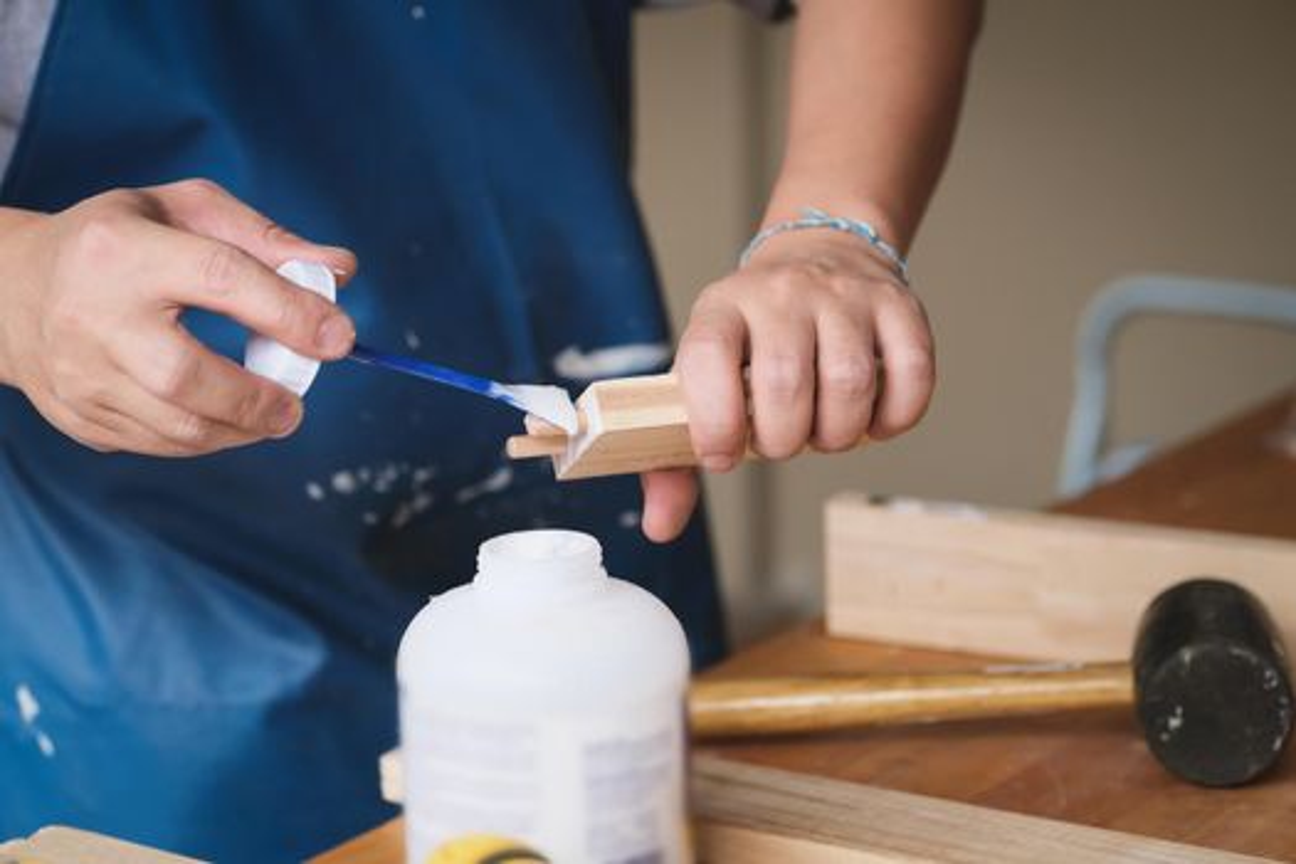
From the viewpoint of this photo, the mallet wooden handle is 114 centimetres away.
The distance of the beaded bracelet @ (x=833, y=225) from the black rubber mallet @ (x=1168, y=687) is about 23 centimetres.
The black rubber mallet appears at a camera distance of 109 centimetres.
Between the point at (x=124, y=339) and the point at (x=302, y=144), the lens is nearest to the point at (x=124, y=339).
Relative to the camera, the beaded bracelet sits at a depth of 116 centimetres.
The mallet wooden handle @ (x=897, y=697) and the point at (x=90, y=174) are 39 centimetres apart.
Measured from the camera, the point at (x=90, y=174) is 120 centimetres away.
